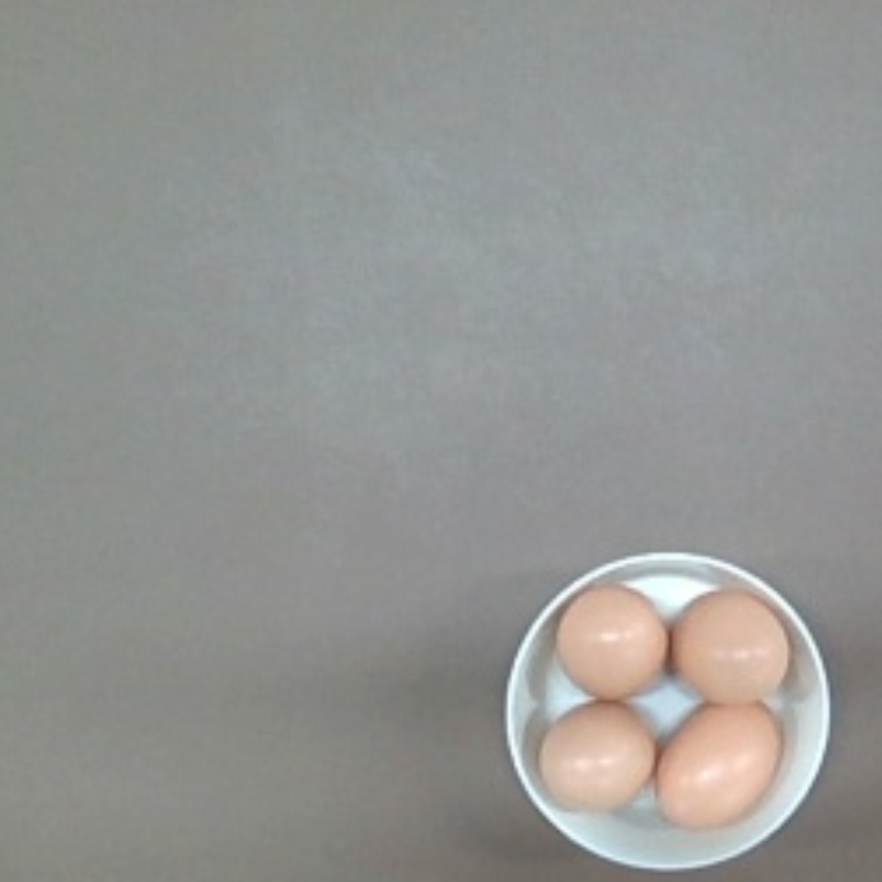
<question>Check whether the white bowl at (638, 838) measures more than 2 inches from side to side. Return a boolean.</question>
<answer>True</answer>
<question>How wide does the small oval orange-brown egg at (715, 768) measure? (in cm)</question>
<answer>About 4.3 centimetres.</answer>
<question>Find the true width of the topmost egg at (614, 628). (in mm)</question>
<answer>About 40 millimetres.</answer>
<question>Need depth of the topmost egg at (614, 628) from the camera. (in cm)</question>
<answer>About 49.2 centimetres.</answer>
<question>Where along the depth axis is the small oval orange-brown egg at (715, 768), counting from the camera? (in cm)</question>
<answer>About 50.5 centimetres.</answer>
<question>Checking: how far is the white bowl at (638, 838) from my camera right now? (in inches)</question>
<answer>About 20.3 inches.</answer>
